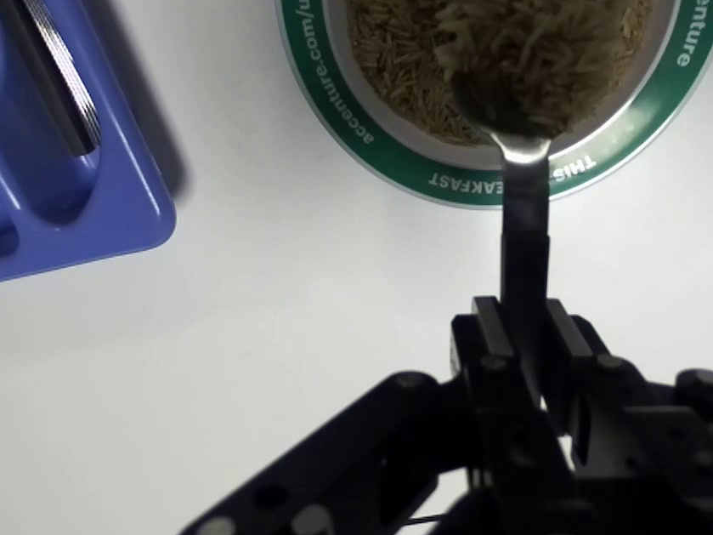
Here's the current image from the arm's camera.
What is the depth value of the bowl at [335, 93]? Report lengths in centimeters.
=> approx. 23.6 cm
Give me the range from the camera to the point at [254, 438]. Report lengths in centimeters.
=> approx. 39.7 cm
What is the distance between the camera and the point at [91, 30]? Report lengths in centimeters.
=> approx. 25.2 cm
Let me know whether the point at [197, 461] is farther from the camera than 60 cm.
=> no
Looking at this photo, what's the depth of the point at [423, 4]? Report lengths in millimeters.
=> approx. 226 mm
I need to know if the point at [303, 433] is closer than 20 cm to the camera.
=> no
